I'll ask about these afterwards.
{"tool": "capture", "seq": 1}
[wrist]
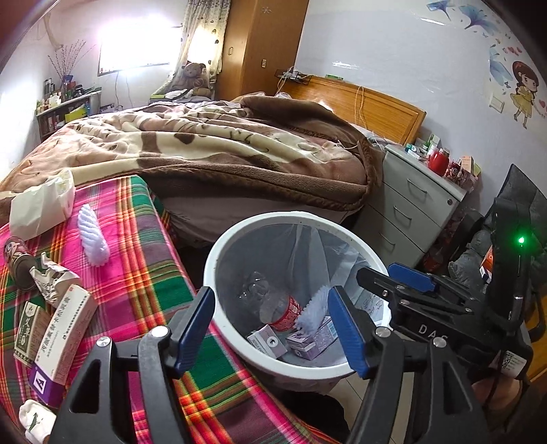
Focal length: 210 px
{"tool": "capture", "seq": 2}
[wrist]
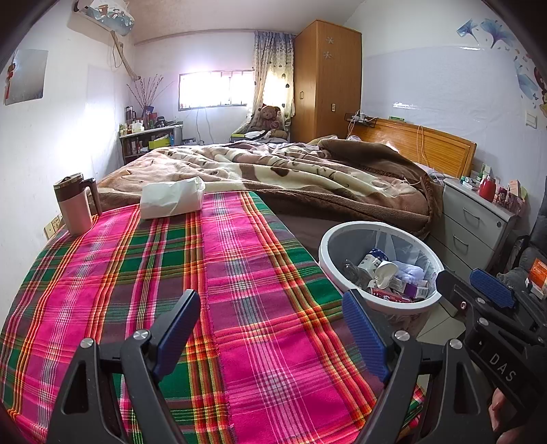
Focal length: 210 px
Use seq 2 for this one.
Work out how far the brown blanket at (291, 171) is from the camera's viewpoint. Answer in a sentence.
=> The estimated depth of the brown blanket at (291, 171) from the camera is 78.9 cm.
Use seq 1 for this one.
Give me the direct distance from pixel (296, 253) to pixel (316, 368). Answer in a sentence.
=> The distance separating pixel (296, 253) and pixel (316, 368) is roughly 20.7 cm.
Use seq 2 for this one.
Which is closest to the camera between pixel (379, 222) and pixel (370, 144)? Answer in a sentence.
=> Of the two, pixel (379, 222) and pixel (370, 144), the one nearest the camera is pixel (379, 222).
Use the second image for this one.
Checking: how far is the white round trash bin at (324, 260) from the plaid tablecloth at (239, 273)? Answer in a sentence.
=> From the white round trash bin at (324, 260) to the plaid tablecloth at (239, 273) it is 12.5 cm.
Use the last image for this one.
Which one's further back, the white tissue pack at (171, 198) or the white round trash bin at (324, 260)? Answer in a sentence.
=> Of the white tissue pack at (171, 198) and the white round trash bin at (324, 260), the more distant from the viewpoint is the white tissue pack.
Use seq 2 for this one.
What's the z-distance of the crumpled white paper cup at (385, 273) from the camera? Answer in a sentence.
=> The estimated depth of the crumpled white paper cup at (385, 273) from the camera is 29.9 cm.
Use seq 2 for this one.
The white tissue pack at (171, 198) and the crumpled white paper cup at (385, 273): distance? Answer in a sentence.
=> A string stretched from the white tissue pack at (171, 198) to the crumpled white paper cup at (385, 273) would measure 41.8 cm.
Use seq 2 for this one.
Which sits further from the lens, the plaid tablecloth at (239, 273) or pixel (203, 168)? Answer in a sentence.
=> Between pixel (203, 168) and the plaid tablecloth at (239, 273), the object deeper in the scene is pixel (203, 168).
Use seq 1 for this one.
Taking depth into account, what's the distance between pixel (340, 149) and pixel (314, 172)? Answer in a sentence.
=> The straight-line distance between pixel (340, 149) and pixel (314, 172) is 24.5 cm.
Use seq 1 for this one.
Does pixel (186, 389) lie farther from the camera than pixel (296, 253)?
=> no
